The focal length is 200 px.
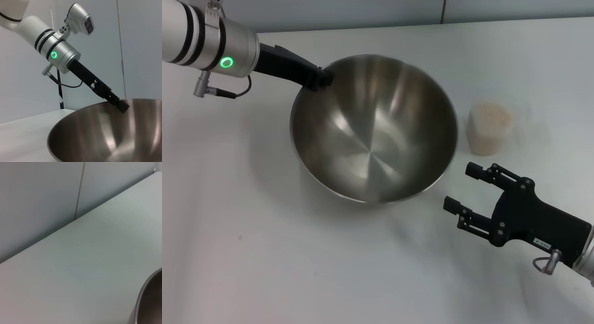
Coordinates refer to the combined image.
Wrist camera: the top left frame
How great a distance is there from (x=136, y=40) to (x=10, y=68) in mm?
545

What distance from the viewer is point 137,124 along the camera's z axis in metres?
0.41

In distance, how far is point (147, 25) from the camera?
0.59 metres

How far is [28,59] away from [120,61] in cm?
44.4

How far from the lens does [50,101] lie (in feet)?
3.29

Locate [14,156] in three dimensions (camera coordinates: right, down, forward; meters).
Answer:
(-0.167, 0.189, 0.516)

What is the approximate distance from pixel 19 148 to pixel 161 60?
0.46m

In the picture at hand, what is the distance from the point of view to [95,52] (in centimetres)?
77.7

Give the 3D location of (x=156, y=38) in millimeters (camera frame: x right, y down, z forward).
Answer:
(210, -119, 571)

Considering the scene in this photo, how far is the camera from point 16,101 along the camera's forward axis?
90.7cm

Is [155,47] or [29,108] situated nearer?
[155,47]

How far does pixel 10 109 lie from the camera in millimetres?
893

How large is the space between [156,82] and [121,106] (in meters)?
0.23

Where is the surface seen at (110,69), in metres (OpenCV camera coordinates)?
(0.106, -0.040, 0.727)

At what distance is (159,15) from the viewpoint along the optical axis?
1.818ft

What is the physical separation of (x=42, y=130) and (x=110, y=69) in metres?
0.32

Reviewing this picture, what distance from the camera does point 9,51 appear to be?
2.887 ft

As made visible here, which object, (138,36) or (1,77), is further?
(1,77)

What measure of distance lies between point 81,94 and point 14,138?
13.49 inches

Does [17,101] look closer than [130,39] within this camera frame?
No

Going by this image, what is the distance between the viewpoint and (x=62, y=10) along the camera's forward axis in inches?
35.21
